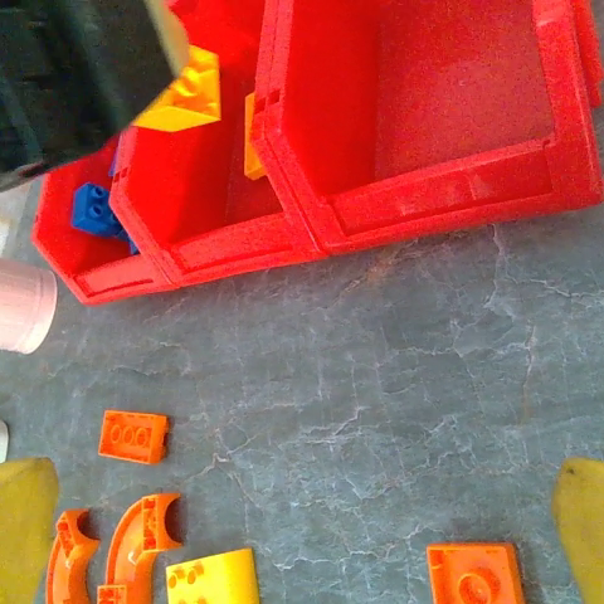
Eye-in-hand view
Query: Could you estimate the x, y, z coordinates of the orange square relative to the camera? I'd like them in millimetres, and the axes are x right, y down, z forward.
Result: [65, 107, 185]
